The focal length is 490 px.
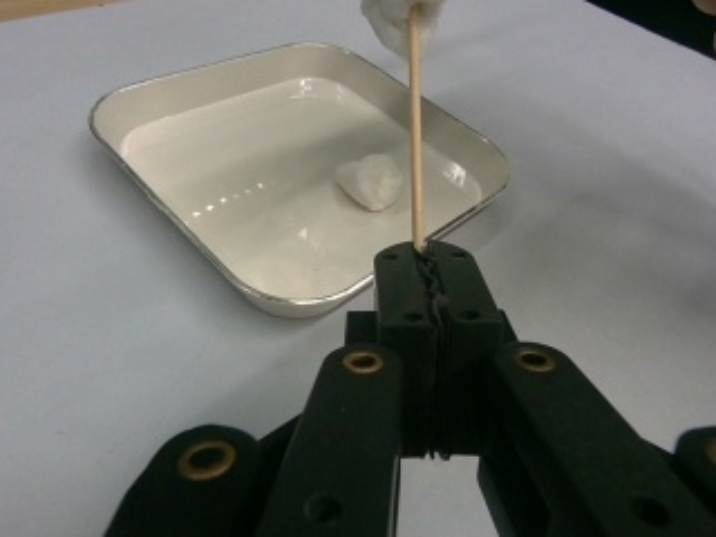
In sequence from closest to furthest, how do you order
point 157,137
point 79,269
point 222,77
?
point 79,269 → point 157,137 → point 222,77

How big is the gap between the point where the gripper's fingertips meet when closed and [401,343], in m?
0.035

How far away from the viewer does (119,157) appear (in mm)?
194

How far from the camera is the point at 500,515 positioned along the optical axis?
0.070m

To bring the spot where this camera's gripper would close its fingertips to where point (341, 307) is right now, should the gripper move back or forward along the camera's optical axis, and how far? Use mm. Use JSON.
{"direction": "forward", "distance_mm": 72}

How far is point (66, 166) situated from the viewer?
214mm

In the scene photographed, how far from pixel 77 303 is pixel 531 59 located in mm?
335

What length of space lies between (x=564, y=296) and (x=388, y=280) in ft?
0.465

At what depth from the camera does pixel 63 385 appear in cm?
15.2

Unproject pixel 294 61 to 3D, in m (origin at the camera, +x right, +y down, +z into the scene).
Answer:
(-0.036, -0.119, 0.280)

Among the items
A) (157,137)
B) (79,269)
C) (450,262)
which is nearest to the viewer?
(450,262)

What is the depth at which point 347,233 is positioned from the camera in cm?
21.0

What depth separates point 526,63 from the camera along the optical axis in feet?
1.145

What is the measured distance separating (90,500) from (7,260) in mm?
97

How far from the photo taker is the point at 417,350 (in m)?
0.079

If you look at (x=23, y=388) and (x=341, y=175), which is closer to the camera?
(x=23, y=388)

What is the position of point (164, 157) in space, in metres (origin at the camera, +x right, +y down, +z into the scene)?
(-0.088, -0.050, 0.224)

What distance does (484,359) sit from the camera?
0.254 ft

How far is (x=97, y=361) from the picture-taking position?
159mm

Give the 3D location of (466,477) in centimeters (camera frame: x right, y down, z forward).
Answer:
(3.4, 6.6, 15.1)

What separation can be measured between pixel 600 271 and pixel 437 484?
131mm

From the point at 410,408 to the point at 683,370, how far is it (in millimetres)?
168

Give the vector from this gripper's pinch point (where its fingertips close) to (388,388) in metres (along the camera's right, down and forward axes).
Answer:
(-0.009, 0.009, -0.046)

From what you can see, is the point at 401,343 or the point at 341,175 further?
the point at 341,175

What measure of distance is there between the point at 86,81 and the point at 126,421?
0.636 feet

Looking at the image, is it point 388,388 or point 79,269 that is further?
point 79,269

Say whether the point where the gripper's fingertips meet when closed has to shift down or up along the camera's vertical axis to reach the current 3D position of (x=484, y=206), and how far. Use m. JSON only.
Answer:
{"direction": "up", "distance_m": 0.036}
